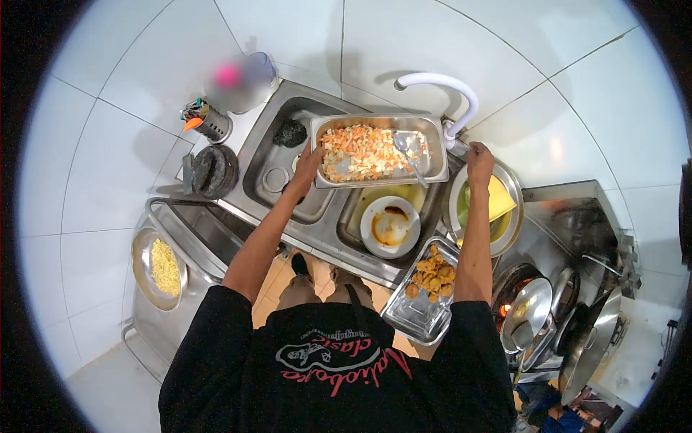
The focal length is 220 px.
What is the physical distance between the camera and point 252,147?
2.231ft

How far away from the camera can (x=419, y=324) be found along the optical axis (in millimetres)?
713

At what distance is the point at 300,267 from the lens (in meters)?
1.38

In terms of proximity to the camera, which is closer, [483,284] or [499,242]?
[483,284]

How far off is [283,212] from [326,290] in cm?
108.9

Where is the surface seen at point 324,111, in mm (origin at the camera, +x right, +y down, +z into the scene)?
(-140, -424, 823)

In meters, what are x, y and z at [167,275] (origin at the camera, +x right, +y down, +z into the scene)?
(-0.704, 0.218, 0.563)

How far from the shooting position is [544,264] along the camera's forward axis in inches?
28.81

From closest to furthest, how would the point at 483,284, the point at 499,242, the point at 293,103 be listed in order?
the point at 483,284 → the point at 499,242 → the point at 293,103

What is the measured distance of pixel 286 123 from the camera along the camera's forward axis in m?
0.77

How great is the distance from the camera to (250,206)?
68.1 cm

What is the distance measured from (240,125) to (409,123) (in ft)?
1.89

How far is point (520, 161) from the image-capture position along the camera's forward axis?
556mm

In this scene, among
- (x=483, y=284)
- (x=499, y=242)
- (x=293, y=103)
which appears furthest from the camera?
(x=293, y=103)

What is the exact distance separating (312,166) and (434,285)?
0.54 meters

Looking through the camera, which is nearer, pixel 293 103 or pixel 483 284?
pixel 483 284

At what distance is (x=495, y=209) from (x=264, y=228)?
2.072 feet

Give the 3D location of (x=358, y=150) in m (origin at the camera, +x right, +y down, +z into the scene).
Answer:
(-0.002, -0.162, 0.534)

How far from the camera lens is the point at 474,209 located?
1.346ft

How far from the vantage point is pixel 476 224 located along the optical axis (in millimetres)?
390

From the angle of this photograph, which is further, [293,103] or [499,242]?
[293,103]

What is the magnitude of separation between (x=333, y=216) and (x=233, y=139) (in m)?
0.46

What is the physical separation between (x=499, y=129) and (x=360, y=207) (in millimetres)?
557
